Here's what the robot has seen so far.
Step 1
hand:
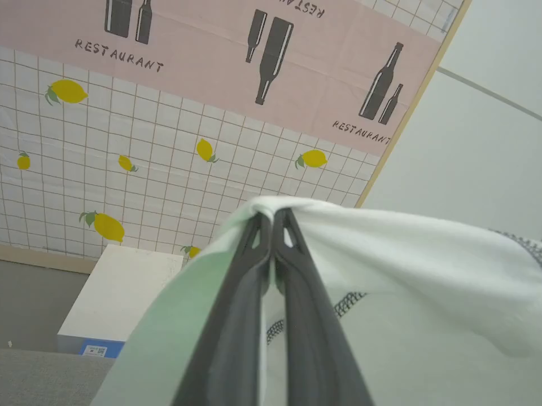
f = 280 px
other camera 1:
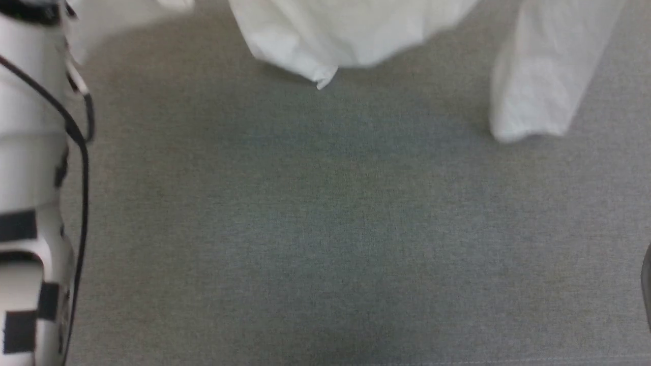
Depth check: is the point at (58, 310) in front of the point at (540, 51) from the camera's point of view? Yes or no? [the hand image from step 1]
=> yes
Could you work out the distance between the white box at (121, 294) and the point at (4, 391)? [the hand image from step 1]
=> 38.8 cm
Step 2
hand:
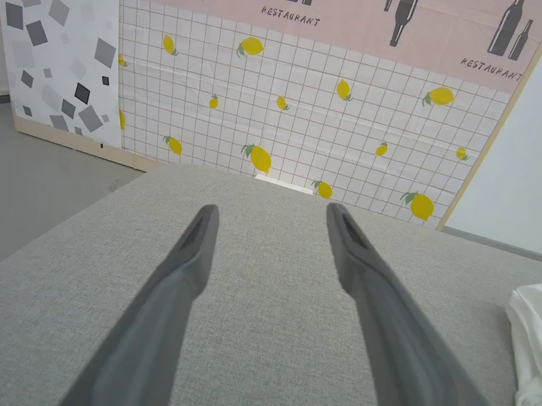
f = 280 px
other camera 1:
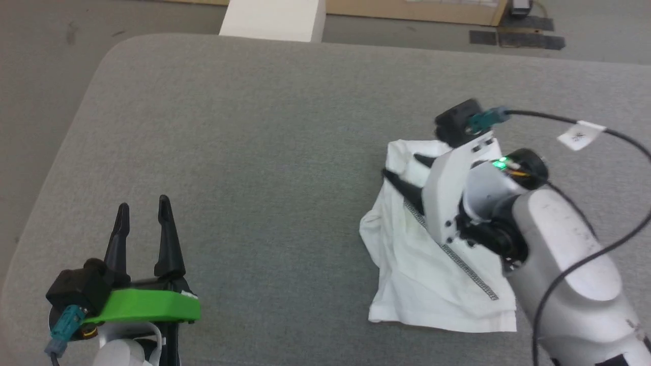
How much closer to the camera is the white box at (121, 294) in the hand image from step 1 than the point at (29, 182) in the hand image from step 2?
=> 26.9 cm
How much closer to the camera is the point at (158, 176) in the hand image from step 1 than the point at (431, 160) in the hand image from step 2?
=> 19.2 cm
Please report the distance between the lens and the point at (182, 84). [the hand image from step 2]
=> 93.3 cm
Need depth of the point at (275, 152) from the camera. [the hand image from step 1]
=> 71.3 cm
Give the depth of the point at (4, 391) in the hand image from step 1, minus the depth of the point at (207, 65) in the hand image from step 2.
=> -58.9 cm
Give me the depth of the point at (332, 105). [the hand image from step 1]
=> 67.0 cm
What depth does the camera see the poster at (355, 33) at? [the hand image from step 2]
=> 77.4 cm
